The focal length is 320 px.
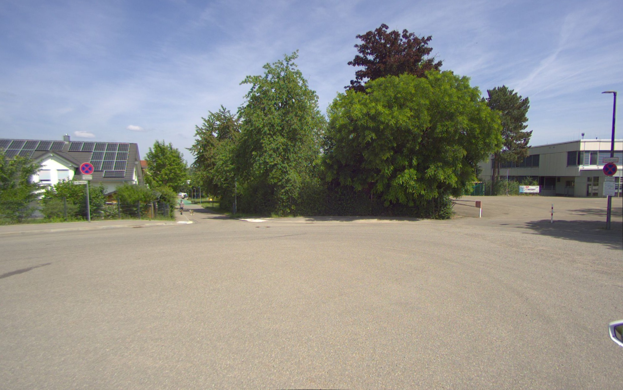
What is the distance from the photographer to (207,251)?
8540 mm

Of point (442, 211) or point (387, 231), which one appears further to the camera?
point (442, 211)

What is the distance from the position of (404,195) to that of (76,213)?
19451 mm

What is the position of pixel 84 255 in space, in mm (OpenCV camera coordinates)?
(-5662, 1371, 7874)

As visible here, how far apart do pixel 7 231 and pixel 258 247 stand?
1069 centimetres

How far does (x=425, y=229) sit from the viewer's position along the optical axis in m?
14.6

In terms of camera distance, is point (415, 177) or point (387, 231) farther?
point (415, 177)

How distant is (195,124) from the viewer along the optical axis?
1971 inches

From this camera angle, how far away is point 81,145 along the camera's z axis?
109 ft

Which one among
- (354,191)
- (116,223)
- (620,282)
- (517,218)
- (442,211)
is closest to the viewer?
(620,282)

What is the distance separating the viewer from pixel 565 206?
82.5 feet

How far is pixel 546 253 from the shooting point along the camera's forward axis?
8.75m

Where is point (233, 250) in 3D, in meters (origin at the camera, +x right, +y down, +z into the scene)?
(-2.26, 1.43, 8.94)

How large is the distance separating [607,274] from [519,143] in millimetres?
48803

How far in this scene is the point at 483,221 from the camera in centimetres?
1800

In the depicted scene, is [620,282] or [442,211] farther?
[442,211]

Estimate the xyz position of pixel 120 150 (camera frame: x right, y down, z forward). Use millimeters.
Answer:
(-20581, -4797, 34080)

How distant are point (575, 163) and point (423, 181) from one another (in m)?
42.6

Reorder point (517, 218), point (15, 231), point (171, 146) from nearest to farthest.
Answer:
point (15, 231), point (517, 218), point (171, 146)

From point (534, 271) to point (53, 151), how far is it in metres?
36.5

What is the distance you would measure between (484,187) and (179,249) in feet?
174

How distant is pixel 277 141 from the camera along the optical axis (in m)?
23.2

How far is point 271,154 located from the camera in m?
23.1
